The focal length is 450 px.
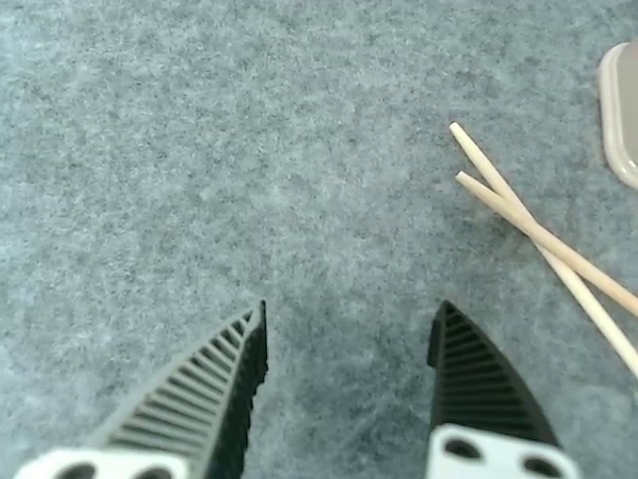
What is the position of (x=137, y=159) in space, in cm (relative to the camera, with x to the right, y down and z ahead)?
(-6.5, -3.0, 16.2)

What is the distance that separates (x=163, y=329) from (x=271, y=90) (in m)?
0.094

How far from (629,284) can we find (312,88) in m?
0.132

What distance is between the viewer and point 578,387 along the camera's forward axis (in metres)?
0.149

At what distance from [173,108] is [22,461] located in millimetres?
128

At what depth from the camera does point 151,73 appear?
6.64 inches

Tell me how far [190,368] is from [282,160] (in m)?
0.088

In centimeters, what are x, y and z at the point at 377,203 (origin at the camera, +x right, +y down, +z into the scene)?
(2.1, -1.4, 16.0)

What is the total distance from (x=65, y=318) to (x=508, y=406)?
0.451 ft

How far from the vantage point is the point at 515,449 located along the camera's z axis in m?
0.074

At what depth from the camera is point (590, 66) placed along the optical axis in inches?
6.75

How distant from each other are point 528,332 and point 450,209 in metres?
0.049

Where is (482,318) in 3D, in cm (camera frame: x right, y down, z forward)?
(5.6, 2.6, 15.3)

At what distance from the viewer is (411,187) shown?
16.1 centimetres

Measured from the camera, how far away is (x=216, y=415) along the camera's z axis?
85 mm

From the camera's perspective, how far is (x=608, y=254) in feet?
0.516

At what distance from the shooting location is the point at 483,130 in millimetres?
166

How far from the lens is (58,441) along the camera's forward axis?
0.143 meters
